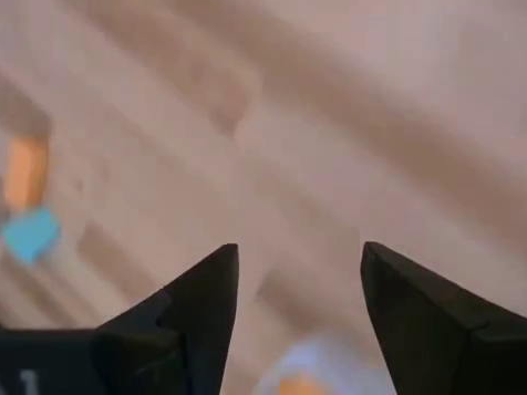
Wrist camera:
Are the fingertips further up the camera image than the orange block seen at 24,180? No.
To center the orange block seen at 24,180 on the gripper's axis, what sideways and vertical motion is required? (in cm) Left by 22.8 centimeters, down by 4.1 centimeters.
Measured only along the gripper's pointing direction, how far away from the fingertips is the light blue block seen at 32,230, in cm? Approx. 19.6 centimeters.
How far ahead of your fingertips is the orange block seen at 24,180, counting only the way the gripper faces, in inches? Approx. 8.2 inches.
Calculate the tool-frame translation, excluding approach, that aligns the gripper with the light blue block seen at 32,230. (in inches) Left by 8.8 inches, down by 3.4 inches.
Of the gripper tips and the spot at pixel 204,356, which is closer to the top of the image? The gripper tips.
